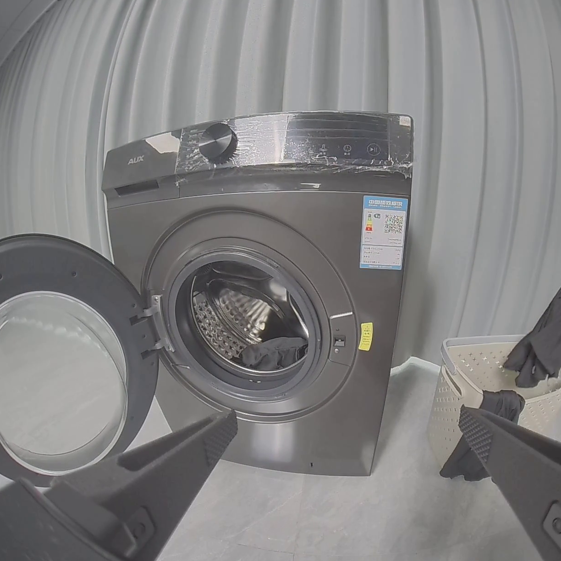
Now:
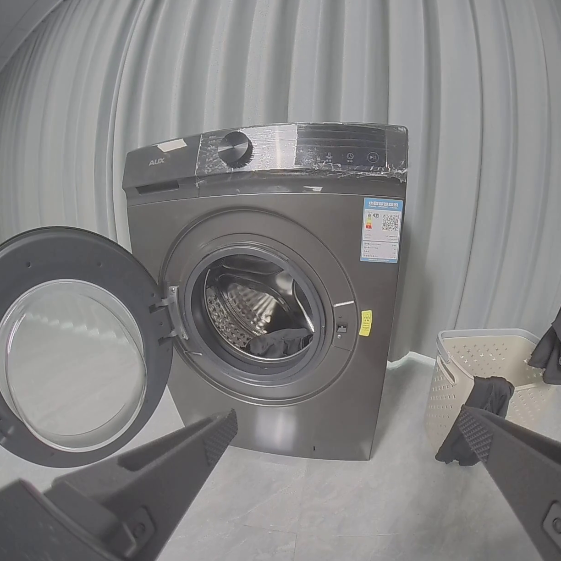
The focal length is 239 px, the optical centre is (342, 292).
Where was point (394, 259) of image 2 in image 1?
[398, 265]
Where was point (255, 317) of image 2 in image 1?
[249, 323]
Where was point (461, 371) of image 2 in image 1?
[468, 383]
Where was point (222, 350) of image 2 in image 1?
[212, 363]
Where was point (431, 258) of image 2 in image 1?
[433, 260]
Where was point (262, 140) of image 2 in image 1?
[248, 131]
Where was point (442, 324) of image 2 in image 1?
[445, 331]
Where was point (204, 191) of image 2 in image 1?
[185, 191]
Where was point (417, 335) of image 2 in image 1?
[420, 343]
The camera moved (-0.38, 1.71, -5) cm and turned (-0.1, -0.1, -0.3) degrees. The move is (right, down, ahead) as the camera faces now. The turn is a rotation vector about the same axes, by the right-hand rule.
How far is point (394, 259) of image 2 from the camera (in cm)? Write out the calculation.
Same point in image 1: (398, 265)
Lens distortion: small
Corrected for the turn = (398, 265) rotated by (0.1, 0.1, 0.3) degrees = (399, 265)
Shift in y = 265 - 259 = 6 px, too small to triangulate
Depth by eye ≈ 42.6 cm
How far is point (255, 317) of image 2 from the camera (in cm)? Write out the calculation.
Same point in image 1: (249, 323)
Lens distortion: small
Corrected for the turn = (249, 323) rotated by (0.1, 0.1, 0.3) degrees = (249, 322)
Shift in x = 249 - 255 = -6 px, too small to triangulate
Depth by eye ≈ 81.3 cm
